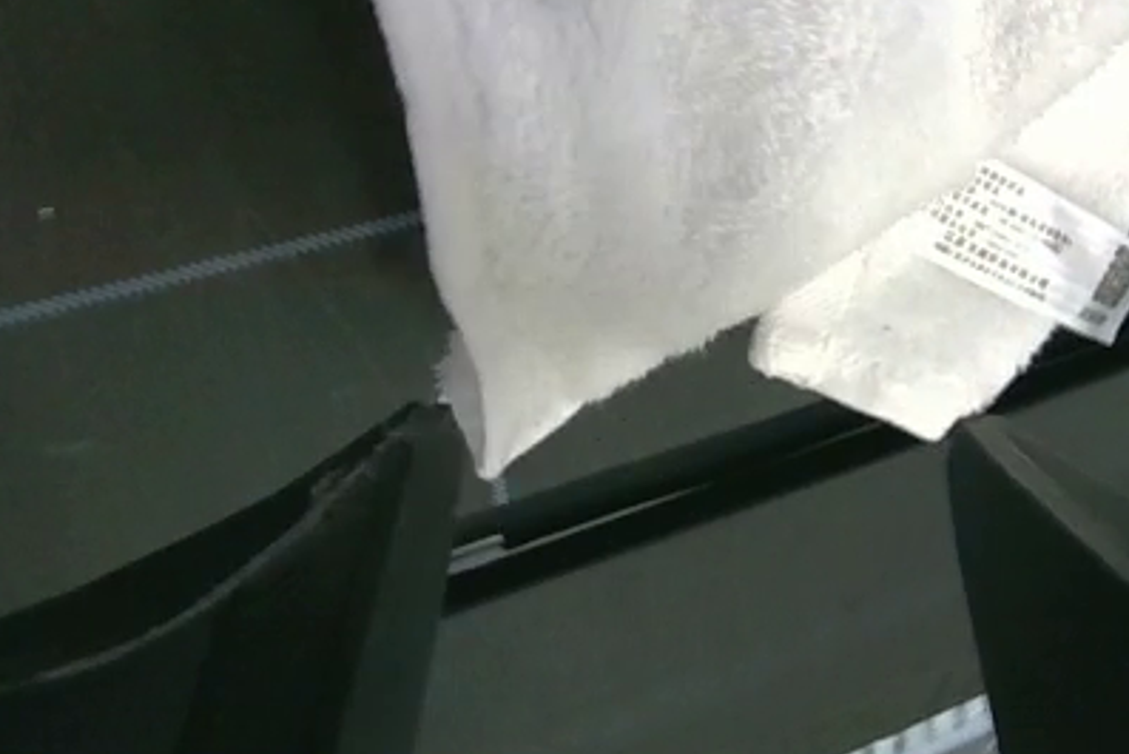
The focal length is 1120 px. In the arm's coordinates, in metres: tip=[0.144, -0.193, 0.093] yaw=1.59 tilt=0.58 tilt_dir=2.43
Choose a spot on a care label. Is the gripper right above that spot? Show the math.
Care label: at (1045, 246)
Going straight down, the gripper lands at: (637, 356)
Gap right in the picture ≈ 0.111 m
Gap up in the picture ≈ -0.016 m, after correcting for the viewing angle (in raw pixels, the point is above the landing spot)
Picture right, in the arm's axes = (cos(yaw), sin(yaw)) = (cos(1.59), sin(1.59)) = (-0.019, 1.000)
Picture up, in the arm's axes = (-sin(yaw), cos(yaw)) = (-1.000, -0.019)
Move = gap right × picture right + gap up × picture up = 0.111 × (-0.019, 1.000) + (-0.016) × (-1.000, -0.019) = (0.014, 0.111) m
Target = tip + move = (0.144, -0.193) + (0.014, 0.111) = (0.158, -0.082) m
Length of the move = √(0.014² + 0.111²) = 0.112 m
Lined up (within 0.02 m)? 0.112 ≥ 0.02, so no
